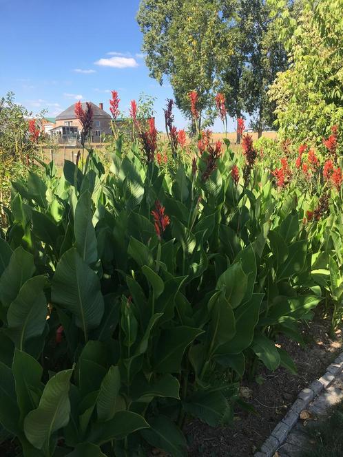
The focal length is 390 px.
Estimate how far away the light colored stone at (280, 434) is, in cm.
243.7
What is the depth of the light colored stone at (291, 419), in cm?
257.0
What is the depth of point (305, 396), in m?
2.811
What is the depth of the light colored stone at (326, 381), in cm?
300.8
